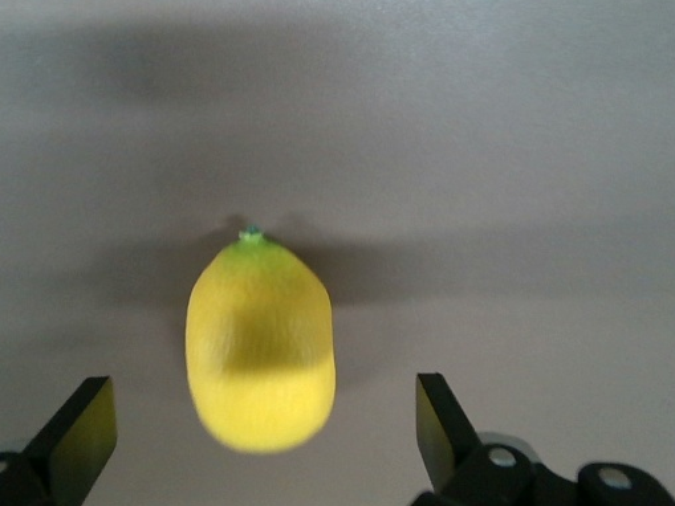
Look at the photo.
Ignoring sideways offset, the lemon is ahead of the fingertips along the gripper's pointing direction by 0.9 cm.
